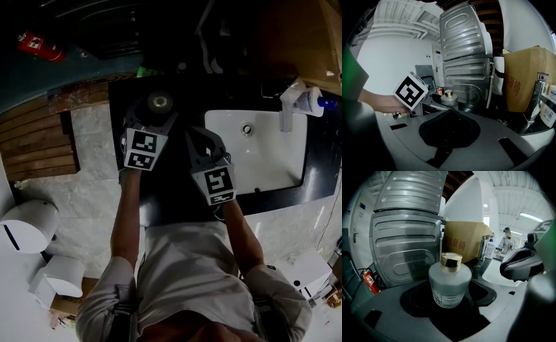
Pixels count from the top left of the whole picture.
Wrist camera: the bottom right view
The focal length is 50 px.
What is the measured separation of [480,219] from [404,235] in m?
1.097

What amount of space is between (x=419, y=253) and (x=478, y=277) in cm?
36.5

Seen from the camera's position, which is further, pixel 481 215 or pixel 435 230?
pixel 481 215

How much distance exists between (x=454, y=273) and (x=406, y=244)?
1.136 ft

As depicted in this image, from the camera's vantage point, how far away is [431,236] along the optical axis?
1.140 feet

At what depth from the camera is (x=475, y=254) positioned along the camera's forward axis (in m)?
0.404

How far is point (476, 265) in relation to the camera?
256mm

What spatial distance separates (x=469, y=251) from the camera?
42.6cm

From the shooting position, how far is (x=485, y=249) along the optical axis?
30.3cm

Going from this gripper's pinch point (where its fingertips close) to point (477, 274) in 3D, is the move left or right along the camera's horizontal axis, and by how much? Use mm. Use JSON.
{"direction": "right", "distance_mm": 81}

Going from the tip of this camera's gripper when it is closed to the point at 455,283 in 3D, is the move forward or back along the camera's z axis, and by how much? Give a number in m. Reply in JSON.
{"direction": "back", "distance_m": 0.059}

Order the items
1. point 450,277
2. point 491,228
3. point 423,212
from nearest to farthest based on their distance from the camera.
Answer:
1. point 450,277
2. point 423,212
3. point 491,228

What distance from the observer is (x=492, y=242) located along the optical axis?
335 mm

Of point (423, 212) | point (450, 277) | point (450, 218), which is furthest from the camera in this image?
point (450, 218)

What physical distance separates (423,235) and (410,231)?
84mm

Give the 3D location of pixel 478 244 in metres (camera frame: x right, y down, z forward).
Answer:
(0.231, -0.094, 0.377)

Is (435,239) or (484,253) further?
(435,239)

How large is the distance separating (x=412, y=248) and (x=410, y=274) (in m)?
0.207

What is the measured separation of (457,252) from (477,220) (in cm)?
80.0

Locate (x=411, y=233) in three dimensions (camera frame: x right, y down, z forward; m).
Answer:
(-0.236, -0.141, 0.251)

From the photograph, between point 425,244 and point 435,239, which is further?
point 435,239

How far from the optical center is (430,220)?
0.969 feet

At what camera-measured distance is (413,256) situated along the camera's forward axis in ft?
0.994

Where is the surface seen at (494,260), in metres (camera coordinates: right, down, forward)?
(0.426, 0.039, 0.398)

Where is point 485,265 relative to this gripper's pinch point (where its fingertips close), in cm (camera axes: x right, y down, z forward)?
(20.0, 0.4, 15.0)

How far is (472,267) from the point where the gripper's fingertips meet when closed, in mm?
158

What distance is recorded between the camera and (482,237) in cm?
30.1
